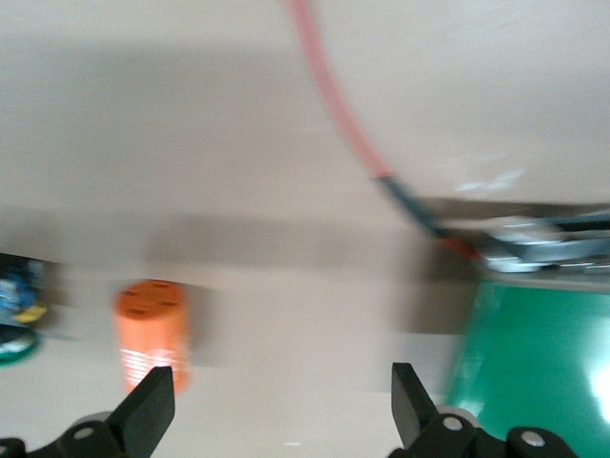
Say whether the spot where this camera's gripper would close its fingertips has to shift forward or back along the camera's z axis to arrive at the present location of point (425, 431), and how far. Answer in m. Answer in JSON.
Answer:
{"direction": "back", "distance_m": 0.062}

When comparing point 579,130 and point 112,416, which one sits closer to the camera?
point 112,416

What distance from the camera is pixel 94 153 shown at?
228 mm

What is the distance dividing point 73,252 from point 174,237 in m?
0.08

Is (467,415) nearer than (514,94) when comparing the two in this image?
Yes

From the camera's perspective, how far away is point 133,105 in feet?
0.70

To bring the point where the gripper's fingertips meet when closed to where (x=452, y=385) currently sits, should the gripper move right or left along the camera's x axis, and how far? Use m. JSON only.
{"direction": "right", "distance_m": 0.102}

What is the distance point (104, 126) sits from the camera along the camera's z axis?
8.66 inches

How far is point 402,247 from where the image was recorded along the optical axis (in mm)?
258

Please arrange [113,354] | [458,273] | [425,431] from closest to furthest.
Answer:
[425,431] < [458,273] < [113,354]

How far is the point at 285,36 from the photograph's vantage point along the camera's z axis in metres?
0.20

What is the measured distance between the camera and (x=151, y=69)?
20.5 centimetres

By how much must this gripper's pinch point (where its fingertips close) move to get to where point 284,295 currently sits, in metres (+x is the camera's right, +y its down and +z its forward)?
(-0.007, -0.015, 0.115)

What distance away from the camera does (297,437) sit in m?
0.36

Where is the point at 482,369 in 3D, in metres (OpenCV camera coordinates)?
(0.105, 0.082, 0.221)

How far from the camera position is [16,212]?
24.7 centimetres

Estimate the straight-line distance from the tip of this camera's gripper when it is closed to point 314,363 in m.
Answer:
0.16

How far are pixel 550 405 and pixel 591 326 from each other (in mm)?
64

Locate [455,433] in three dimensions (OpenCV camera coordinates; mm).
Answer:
(40, 54, 100)

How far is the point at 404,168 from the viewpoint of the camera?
0.760 feet

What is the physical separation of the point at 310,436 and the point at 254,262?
20.4cm

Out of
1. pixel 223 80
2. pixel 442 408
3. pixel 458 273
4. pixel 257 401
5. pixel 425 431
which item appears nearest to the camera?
pixel 425 431

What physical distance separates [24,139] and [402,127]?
230 mm

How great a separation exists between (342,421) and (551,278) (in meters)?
0.24

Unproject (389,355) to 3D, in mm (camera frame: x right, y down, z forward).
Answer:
(68, 102, 307)

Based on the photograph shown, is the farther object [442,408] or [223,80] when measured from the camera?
[442,408]

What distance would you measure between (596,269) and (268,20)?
220mm
